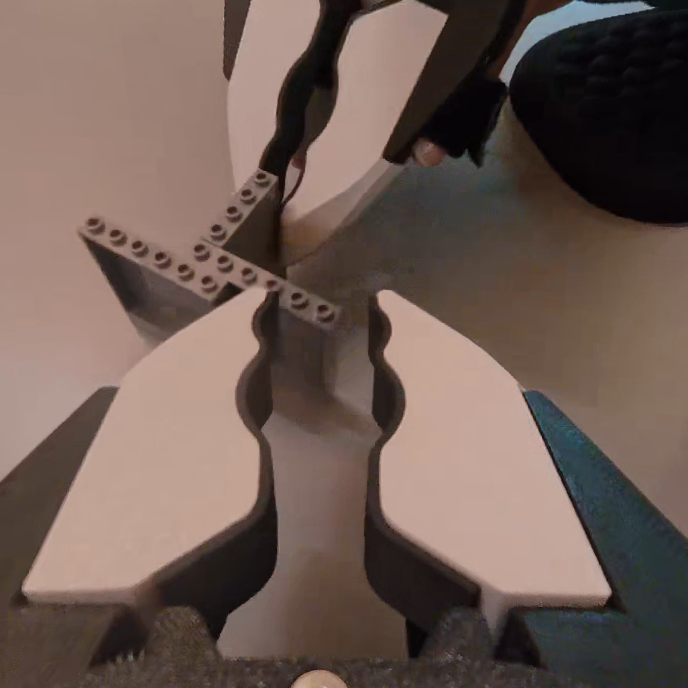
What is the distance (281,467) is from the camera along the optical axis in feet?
0.618

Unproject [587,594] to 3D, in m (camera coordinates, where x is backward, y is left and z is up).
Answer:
(-0.064, -0.028, -0.029)

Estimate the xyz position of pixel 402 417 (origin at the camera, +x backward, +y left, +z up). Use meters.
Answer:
(-0.088, -0.009, -0.012)

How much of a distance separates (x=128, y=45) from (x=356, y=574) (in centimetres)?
28.9

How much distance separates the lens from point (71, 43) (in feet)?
0.937

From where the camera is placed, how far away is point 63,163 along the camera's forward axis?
0.808 feet

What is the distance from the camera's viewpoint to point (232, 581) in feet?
0.232

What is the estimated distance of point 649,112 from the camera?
10.04 inches

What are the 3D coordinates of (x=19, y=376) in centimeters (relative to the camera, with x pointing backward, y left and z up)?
(-19.7, 12.1, -1.2)

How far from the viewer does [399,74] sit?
0.505 ft

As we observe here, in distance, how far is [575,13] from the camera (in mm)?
321

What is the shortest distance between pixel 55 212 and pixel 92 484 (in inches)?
7.85

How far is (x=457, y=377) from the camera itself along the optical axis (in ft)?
0.323

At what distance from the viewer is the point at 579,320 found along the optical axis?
0.733 ft
